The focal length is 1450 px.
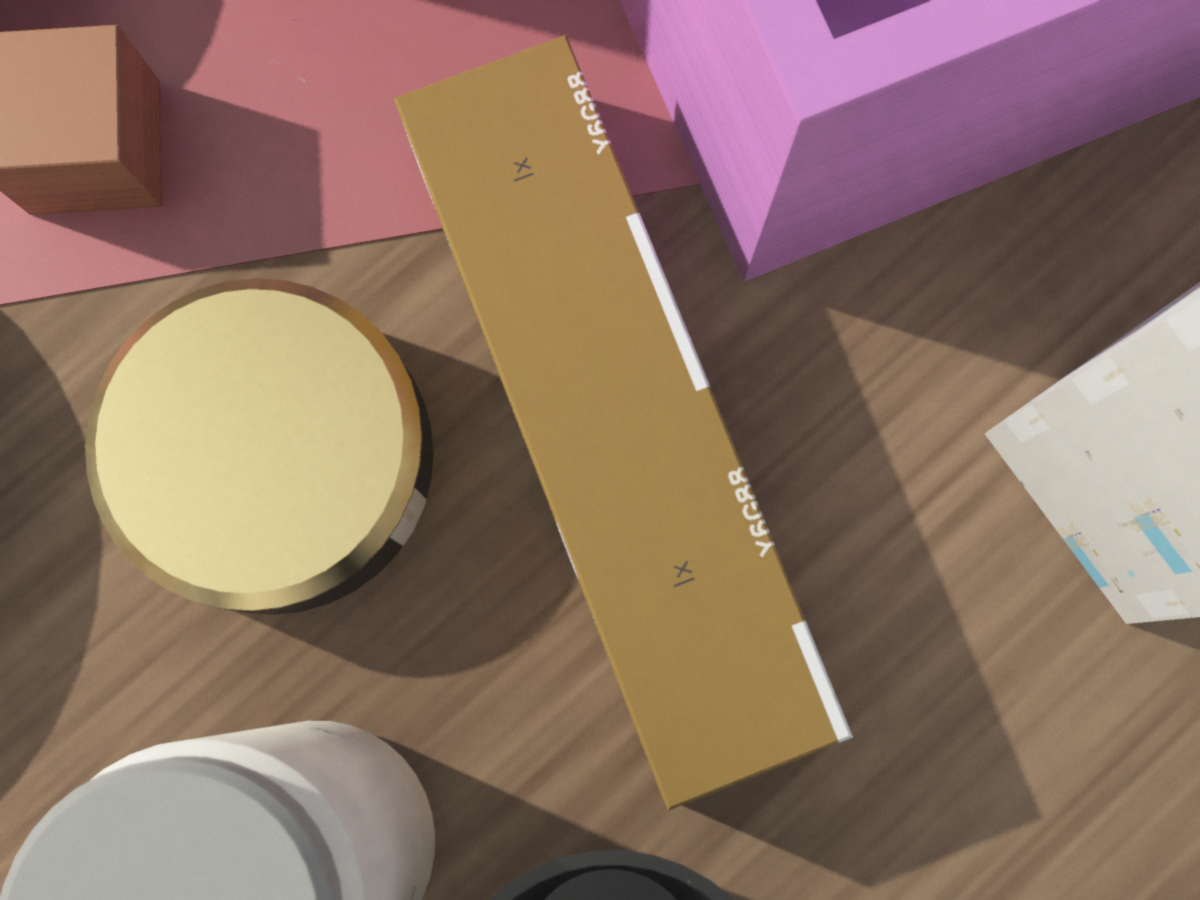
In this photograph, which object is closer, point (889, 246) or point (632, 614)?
point (632, 614)

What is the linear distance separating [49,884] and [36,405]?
186 millimetres

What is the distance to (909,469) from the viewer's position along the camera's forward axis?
1.302 feet

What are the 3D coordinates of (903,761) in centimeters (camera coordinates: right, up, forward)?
(8.0, -8.3, 38.5)

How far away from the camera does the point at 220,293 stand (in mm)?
369

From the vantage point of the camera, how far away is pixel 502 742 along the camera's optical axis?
386mm

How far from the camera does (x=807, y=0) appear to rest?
29.0 cm

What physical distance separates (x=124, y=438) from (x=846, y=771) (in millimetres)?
205

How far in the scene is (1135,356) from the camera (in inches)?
11.38

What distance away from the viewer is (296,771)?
270 millimetres

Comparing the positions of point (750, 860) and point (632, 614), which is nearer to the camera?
point (632, 614)

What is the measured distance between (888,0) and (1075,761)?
0.217 meters

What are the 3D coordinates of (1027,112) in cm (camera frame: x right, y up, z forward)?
(10.4, 8.2, 35.2)

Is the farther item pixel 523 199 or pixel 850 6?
pixel 850 6

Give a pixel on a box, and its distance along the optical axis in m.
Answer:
[621,424], 0.358 m

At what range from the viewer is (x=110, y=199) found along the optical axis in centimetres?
39.9

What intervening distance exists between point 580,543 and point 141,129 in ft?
0.544

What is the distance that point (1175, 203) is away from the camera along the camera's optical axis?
0.408 meters
